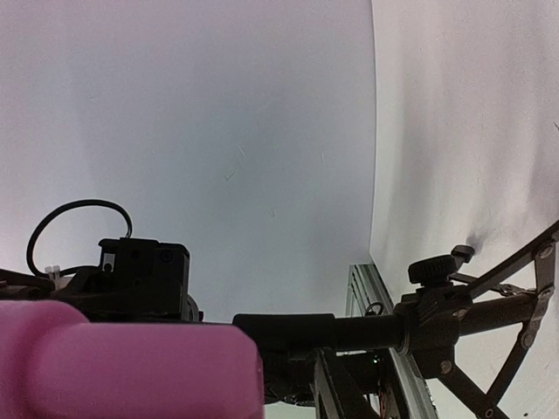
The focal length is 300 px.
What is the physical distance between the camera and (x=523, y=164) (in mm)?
130

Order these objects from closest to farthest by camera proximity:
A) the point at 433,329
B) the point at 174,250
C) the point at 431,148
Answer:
1. the point at 433,329
2. the point at 174,250
3. the point at 431,148

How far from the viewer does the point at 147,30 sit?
35.9cm

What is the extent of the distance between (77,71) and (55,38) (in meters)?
0.08

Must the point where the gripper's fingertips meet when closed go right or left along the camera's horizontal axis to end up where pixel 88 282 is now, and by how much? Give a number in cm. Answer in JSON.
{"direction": "left", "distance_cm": 10.2}

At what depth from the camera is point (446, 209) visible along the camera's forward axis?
0.23 meters

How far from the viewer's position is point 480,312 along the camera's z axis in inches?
4.15

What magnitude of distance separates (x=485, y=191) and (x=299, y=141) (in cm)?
29.1

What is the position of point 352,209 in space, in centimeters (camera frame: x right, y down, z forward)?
(12.7, 0.0, 47.2)

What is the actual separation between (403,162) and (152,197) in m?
0.38

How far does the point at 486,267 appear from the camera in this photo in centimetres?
17.3

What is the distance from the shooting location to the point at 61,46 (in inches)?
14.16

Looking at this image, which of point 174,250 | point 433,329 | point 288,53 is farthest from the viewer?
point 288,53

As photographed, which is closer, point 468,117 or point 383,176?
point 468,117

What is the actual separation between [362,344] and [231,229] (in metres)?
0.39

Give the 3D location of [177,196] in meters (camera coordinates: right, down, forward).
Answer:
(-0.155, -0.021, 0.470)

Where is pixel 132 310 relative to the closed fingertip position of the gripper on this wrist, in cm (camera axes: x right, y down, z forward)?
(-6.4, -0.6, 2.8)

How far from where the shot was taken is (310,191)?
46.1 centimetres

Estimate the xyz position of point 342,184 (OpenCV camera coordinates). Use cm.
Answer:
(10.7, -3.9, 45.5)

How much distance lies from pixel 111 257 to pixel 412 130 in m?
0.30

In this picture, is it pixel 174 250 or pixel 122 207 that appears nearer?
pixel 174 250

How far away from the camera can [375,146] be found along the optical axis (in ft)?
1.40

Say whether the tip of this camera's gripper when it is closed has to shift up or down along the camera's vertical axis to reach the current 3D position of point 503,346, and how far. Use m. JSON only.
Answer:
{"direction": "down", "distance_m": 0.038}

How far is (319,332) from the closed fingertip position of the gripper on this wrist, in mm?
31

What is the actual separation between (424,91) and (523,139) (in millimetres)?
138

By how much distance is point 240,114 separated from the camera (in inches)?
16.28
